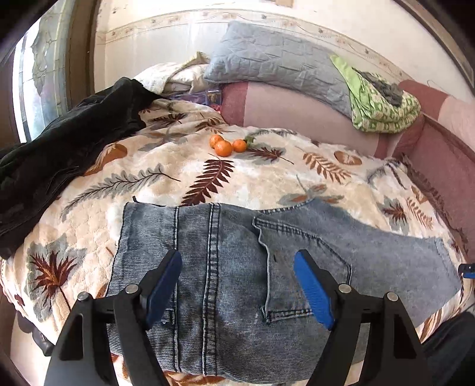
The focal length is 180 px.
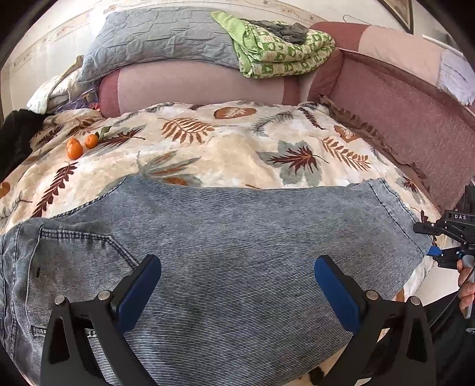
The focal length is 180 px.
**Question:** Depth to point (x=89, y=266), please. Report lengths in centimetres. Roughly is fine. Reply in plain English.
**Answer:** The distance from the camera to point (x=89, y=266) is 12cm.

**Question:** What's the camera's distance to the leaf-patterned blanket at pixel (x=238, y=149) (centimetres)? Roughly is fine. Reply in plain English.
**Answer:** Looking through the camera, the leaf-patterned blanket at pixel (x=238, y=149) is about 29cm away.

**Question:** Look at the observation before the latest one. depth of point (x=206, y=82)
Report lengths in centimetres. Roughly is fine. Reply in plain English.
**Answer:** The camera's distance to point (x=206, y=82) comes out to 57cm.

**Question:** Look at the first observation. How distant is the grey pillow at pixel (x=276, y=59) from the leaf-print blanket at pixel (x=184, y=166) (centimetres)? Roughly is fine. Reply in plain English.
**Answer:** The distance from the leaf-print blanket at pixel (x=184, y=166) to the grey pillow at pixel (x=276, y=59) is 54cm.

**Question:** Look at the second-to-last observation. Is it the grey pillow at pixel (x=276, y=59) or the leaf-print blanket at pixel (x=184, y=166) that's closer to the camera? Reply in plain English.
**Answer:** In the depth comparison of the grey pillow at pixel (x=276, y=59) and the leaf-print blanket at pixel (x=184, y=166), the closer one is the leaf-print blanket.

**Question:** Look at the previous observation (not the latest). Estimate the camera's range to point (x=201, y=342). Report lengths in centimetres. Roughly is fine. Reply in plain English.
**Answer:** Point (x=201, y=342) is at a depth of 11cm.

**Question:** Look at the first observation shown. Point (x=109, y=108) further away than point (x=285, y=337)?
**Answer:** Yes.

